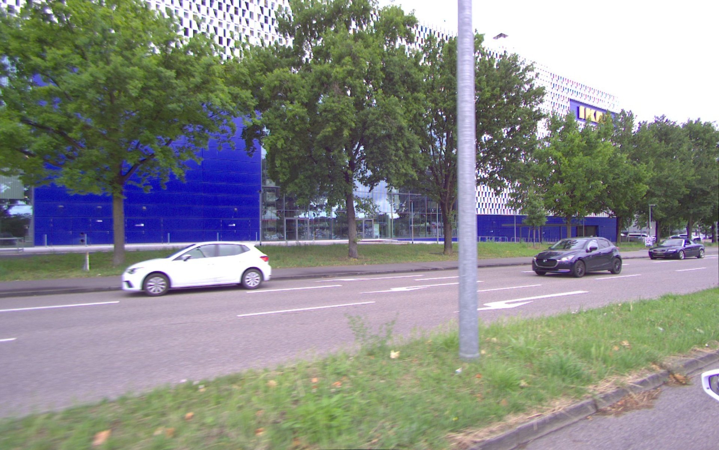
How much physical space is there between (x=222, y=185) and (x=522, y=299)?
31.3 m

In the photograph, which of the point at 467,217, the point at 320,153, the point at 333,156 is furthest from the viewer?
the point at 333,156

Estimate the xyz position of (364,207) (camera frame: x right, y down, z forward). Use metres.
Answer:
(0.12, -1.17, 22.01)

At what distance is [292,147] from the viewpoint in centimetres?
1779

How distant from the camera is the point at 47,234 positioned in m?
27.4

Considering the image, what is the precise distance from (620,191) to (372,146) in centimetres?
3503

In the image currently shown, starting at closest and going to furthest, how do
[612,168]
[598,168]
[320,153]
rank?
[320,153] → [598,168] → [612,168]

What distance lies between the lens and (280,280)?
38.0ft

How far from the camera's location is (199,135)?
15425mm

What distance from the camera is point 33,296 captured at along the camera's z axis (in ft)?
31.3

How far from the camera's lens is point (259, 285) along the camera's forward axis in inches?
436

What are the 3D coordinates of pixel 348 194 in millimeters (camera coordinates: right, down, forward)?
(-855, -1907, 22335)

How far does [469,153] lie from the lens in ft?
12.0

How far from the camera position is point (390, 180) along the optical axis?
22252mm

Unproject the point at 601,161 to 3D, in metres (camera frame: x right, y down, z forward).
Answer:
(24.96, -6.60, 38.46)

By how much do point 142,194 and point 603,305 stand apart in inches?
1311

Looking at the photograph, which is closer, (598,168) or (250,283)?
(250,283)

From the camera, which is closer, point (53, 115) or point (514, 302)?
point (514, 302)

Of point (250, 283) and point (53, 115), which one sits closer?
point (250, 283)

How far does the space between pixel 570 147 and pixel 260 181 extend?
1252 inches

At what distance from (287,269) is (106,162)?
851 cm

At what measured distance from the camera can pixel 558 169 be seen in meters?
41.3

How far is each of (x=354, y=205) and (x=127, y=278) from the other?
40.8ft
